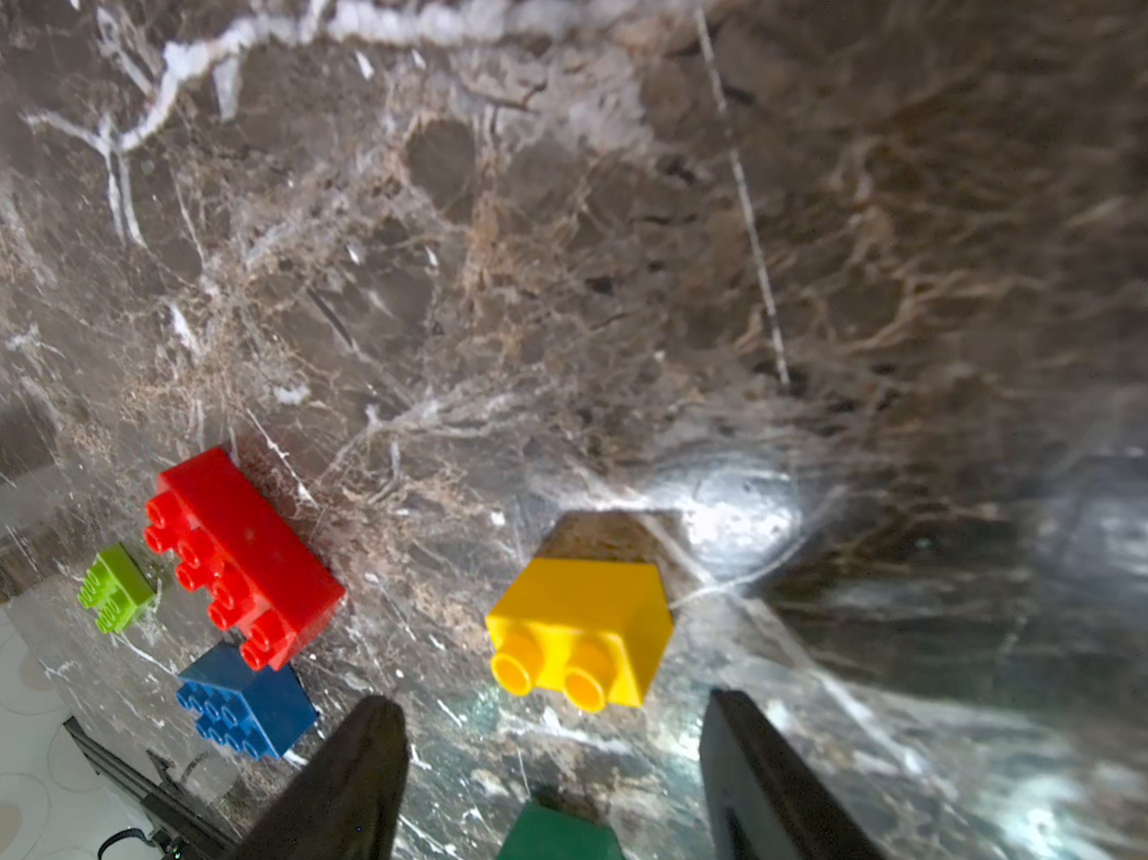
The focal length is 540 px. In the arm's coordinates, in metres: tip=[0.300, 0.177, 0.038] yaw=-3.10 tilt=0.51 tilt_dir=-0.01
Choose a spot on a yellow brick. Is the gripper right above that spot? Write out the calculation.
Yellow brick: pixel (580, 625)
Spot straight below the gripper: (572, 696)
Gap right in the picture ≈ -0.002 m
Gap up in the picture ≈ 0.011 m
Picture right, in the arm's axes = (cos(yaw), sin(yaw)) = (cos(-3.10), sin(-3.10)) = (-0.999, -0.042)
Picture up, in the arm's axes = (-sin(yaw), cos(yaw)) = (0.042, -0.999)
Move = gap right · picture right + gap up · picture up = -0.002 · (-0.999, -0.042) + 0.011 · (0.042, -0.999) = (0.002, -0.011) m
Goal = tip + move = (0.300, 0.177) + (0.002, -0.011) = (0.302, 0.166) m
Distance to move = √(0.002² + (-0.011)²) = 0.011 m
Lined up (within 0.02 m)? 0.011 < 0.02, so yes
